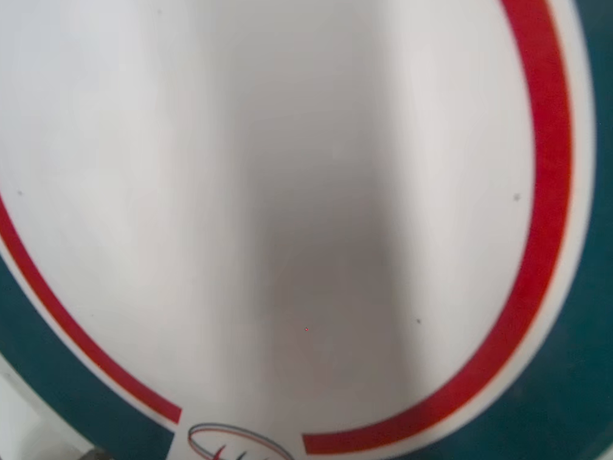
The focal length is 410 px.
the spot at pixel 509,403 z-depth (inches): 4
direct distance the spot at pixel 509,403–the spot at pixel 251,92 (inches): 3
the spot at pixel 456,257 depth (inches): 4
direct distance the spot at pixel 456,257–the spot at pixel 453,132 (inches): 1
depth to the spot at pixel 90,454 (inches): 4
